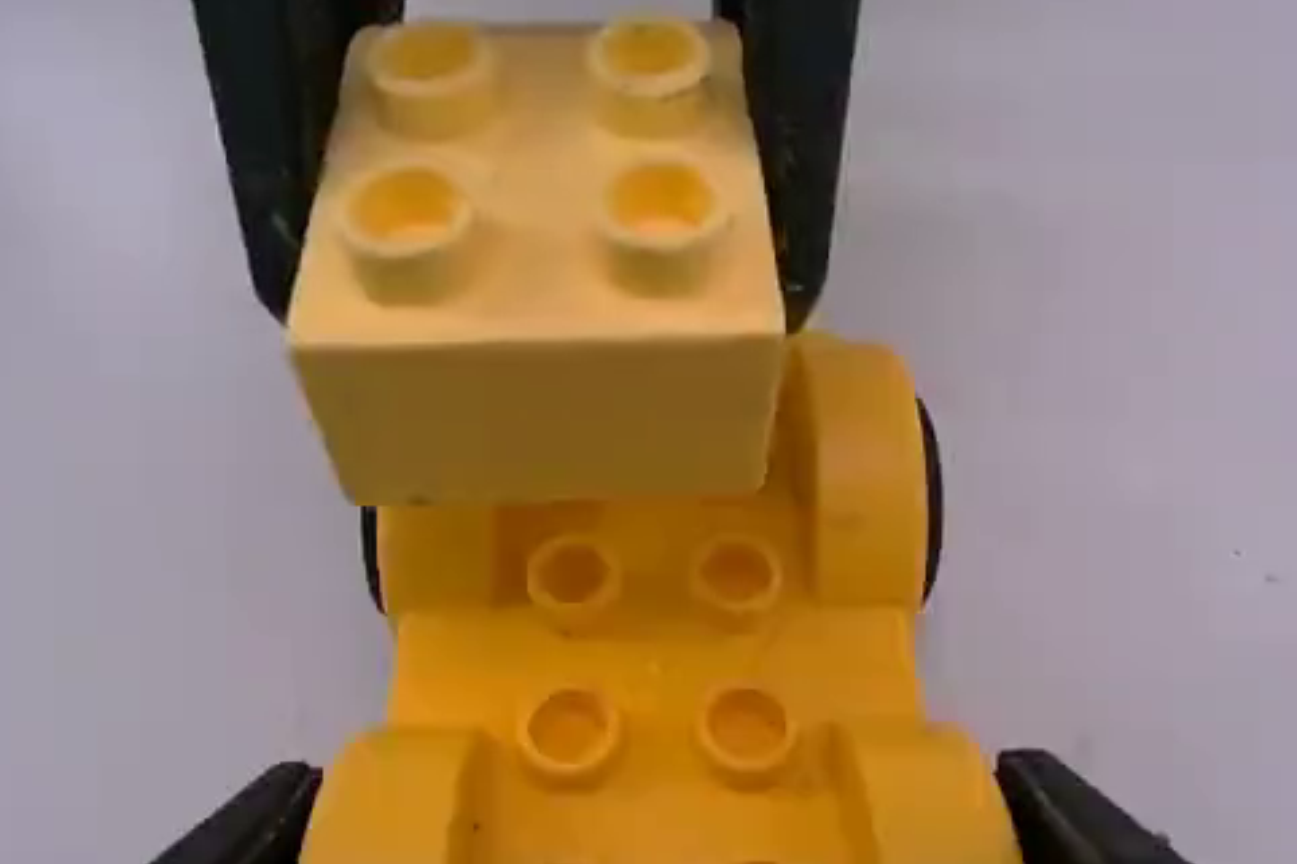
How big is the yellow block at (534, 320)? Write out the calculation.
Actual span ≈ 3.9 cm
Opposite edges: (528, 27), (539, 498)
Apparent span = √((539 - 528)² + (498 - 27)²) = 471 px
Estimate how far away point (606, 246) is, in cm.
7.2
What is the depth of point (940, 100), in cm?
20.1
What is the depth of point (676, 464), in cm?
8.1
